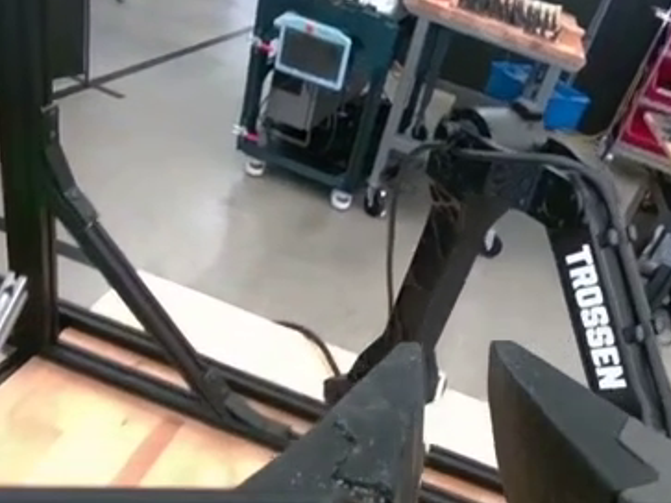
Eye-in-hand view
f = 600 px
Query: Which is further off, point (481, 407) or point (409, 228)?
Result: point (409, 228)
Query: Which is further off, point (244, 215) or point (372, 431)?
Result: point (244, 215)
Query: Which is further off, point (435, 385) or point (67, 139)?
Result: point (67, 139)
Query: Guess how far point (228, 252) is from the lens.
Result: roughly 2.36 meters
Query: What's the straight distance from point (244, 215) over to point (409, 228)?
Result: roughly 0.76 meters
